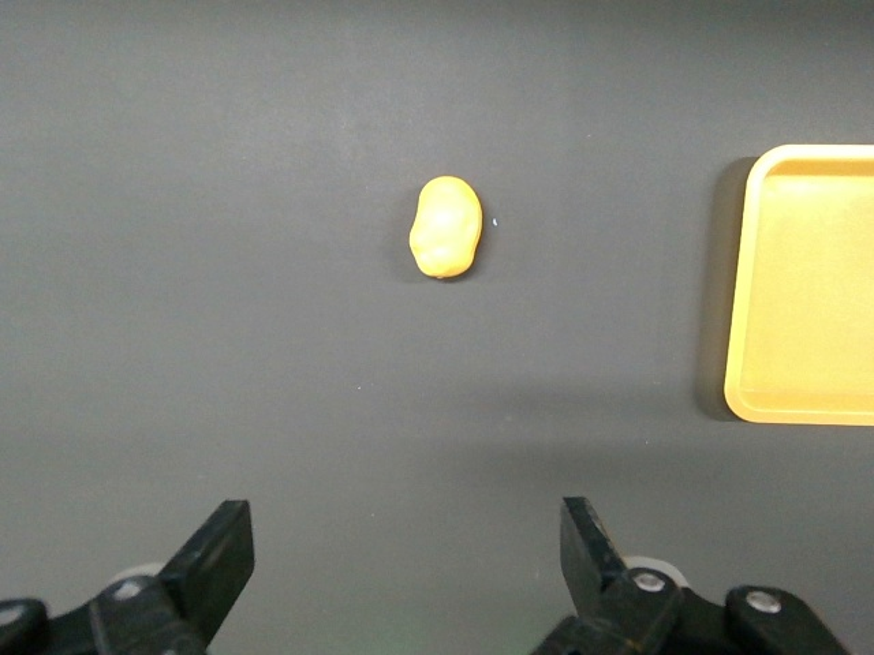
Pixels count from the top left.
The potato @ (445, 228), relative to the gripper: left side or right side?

Right, I think.

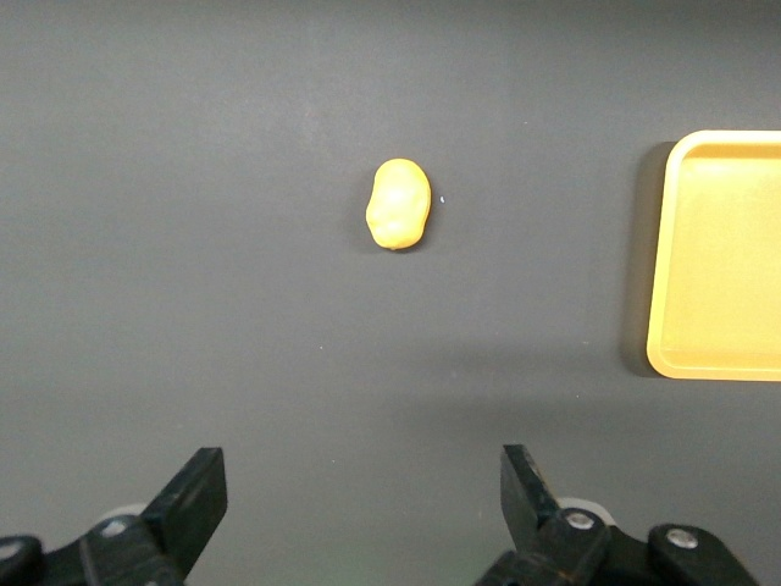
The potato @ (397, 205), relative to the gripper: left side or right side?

Right, I think.

